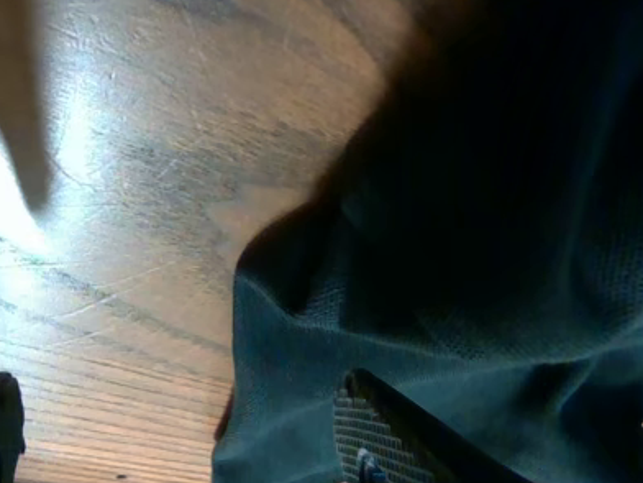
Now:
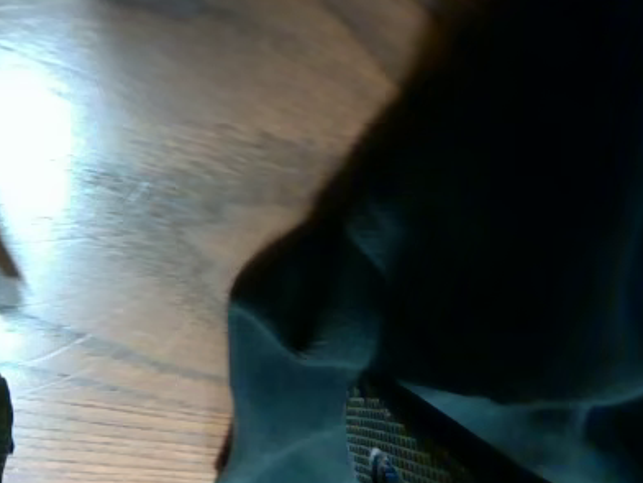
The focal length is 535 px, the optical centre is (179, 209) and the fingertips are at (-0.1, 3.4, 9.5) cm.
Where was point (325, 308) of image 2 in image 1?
[323, 282]
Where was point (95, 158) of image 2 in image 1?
[135, 135]
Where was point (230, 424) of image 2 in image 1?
[230, 395]
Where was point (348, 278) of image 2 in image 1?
[345, 256]
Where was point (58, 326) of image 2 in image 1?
[87, 285]
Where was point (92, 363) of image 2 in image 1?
[113, 323]
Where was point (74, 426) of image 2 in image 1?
[91, 383]
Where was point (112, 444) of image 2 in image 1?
[123, 405]
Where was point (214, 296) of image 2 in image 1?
[225, 267]
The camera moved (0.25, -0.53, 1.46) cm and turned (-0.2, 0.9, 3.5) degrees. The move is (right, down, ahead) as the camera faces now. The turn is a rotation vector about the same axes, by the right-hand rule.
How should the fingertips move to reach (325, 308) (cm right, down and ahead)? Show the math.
In image 1: (323, 282)
Lens distortion: small
With the camera's turn undone = (323, 282) rotated by (0.2, -0.9, -3.5) degrees = (318, 271)
Parallax in y = 271 - 308 = -37 px
Pixels from centre = 271 - 209 = 62 px
Depth = (focal length * move down - pixels from centre * move ahead) / parallax = (535 * (-0.53) - 62 * 1.46) / (-37) = (-283.55 - 90.52) / (-37) = -374.07 / (-37) = 10.1 cm
Right of the camera = (x - centre x) * depth / focal length = (325 - 179) * 10.1 / 535 = 2.8 cm
Down from the camera = (y - centre y) * depth / focal length = (308 - 209) * 10.1 / 535 = 1.9 cm
Offset = (right, down, depth) - fingertips = (2.8, 1.9, 10.1) - (-0.1, 3.4, 9.5) = (2.9, -1.5, 0.6) cm
Between the fingers? maybe
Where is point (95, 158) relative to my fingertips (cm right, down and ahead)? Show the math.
In image 1: (135, 135)
Lens distortion: small
With the camera's turn undone = (135, 135) rotated by (0.2, -0.9, -3.5) degrees = (122, 136)
Parallax in x = 122 - 95 = 27 px
Pixels from centre = 122 - 179 = -57 px
Depth = (focal length * move right - pixels from centre * move ahead) / parallax = (535 * 0.25 - (-57) * 1.46) / 27 = (133.75 - (-83.22)) / 27 = 216.97 / 27 = 8.0 cm
Right of the camera = (x - centre x) * depth / focal length = (95 - 179) * 8.0 / 535 = -1.3 cm
Down from the camera = (y - centre y) * depth / focal length = (158 - 209) * 8.0 / 535 = -0.8 cm
Offset = (right, down, depth) - fingertips = (-1.3, -0.8, 8.0) - (-0.1, 3.4, 9.5) = (-1.2, -4.2, -1.5) cm
Between the fingers? no
